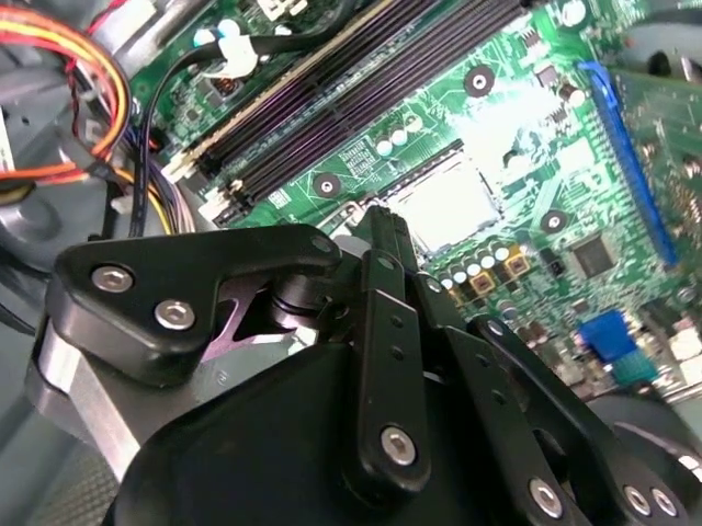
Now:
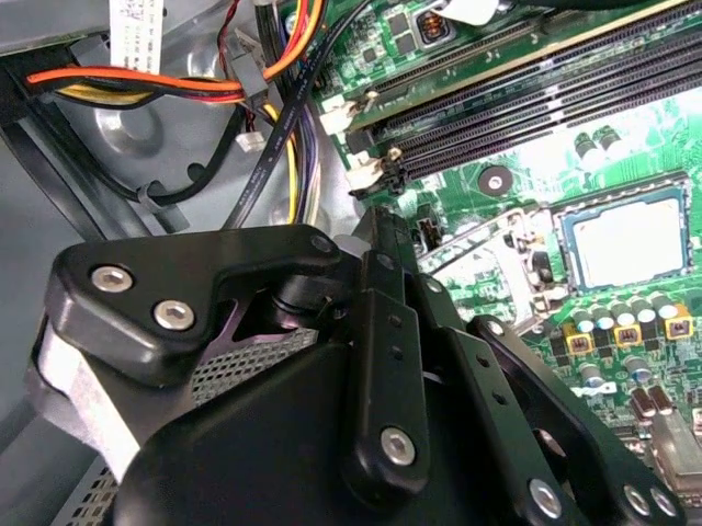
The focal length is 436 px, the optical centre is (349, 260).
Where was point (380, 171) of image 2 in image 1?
[225, 201]
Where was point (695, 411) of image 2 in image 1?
[572, 334]
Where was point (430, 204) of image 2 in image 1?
[285, 217]
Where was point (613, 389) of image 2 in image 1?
hidden
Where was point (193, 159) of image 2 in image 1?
[90, 230]
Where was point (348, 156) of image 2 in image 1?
[205, 195]
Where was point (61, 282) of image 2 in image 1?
on the gripper
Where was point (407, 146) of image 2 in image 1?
[245, 175]
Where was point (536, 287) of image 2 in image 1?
hidden
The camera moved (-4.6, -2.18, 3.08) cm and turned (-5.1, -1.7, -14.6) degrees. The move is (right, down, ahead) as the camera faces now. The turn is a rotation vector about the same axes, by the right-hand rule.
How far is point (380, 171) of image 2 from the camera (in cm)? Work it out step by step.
Match in image 1: (225, 201)
Lens distortion: small
Corrected for the turn = (225, 201) rotated by (5.1, 1.7, 14.6) degrees = (260, 134)
Disparity in x = 260 - 380 = -120 px
Pixels from centre = 260 - 349 = -89 px
Depth = (focal length · move right - pixels from centre · move ahead) / disparity = (436 · (-4.6) - (-89) · 3.08) / (-120) = (-2005.6 - (-274.12)) / (-120) = -1731.48 / (-120) = 14.4 cm
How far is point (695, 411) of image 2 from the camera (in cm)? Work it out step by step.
Match in image 1: (572, 334)
Lens distortion: small
Corrected for the turn = (572, 334) rotated by (5.1, 1.7, 14.6) degrees = (563, 351)
Disparity in x = 563 - 695 = -132 px
Pixels from centre = 563 - 349 = 214 px
Depth = (focal length · move right - pixels from centre · move ahead) / disparity = (436 · (-4.6) - 214 · 3.08) / (-132) = (-2005.6 - 659.12) / (-132) = -2664.72 / (-132) = 20.2 cm
